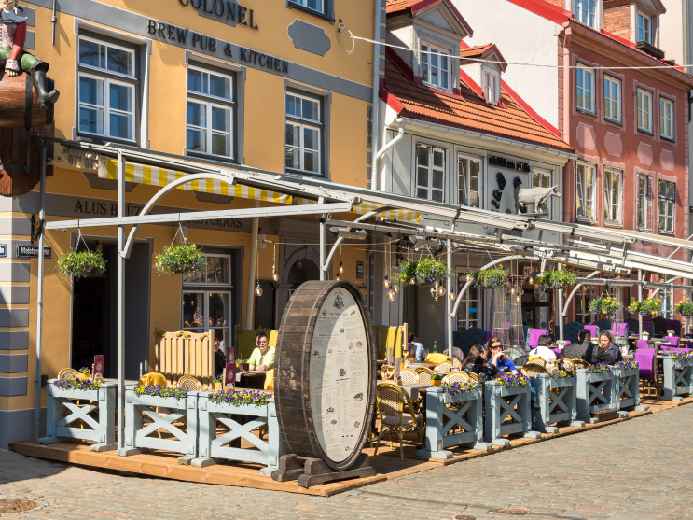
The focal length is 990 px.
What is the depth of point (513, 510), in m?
8.883
